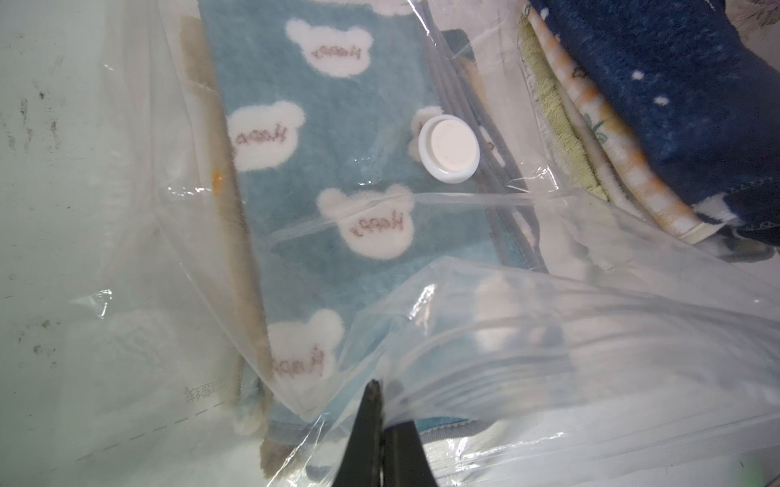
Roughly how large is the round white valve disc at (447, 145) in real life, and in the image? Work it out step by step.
Real size ≈ 4.4 cm
Opposite edges: (440, 115), (457, 183)
Size in pixels = √((457 - 440)² + (183 - 115)²) = 70 px
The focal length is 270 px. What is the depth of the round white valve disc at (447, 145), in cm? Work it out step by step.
Depth = focal length × real size / size in pixels = 270 × 4.4 / 70 = 17.0 cm
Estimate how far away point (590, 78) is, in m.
0.295
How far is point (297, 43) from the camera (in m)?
0.178
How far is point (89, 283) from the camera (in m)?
0.188
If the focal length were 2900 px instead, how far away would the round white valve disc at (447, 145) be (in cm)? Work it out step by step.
Depth = focal length × real size / size in pixels = 2900 × 4.4 / 70 = 182.3 cm
